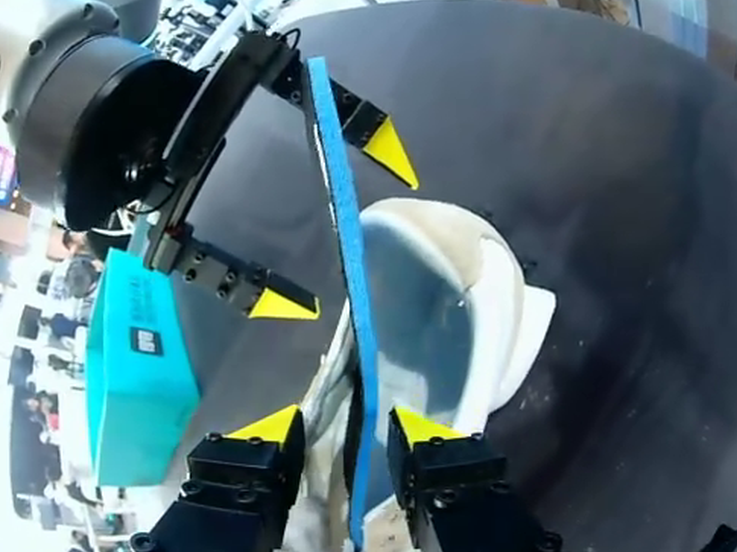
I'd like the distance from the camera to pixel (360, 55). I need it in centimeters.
The depth is 37.2cm.

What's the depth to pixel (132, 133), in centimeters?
About 9.6cm.

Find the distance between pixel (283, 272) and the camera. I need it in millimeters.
Roughly 335mm.

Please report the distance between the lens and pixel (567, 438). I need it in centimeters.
It's about 14.5cm away.

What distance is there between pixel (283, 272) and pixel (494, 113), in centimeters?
About 26.0cm, straight-line.

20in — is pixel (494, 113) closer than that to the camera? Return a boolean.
True

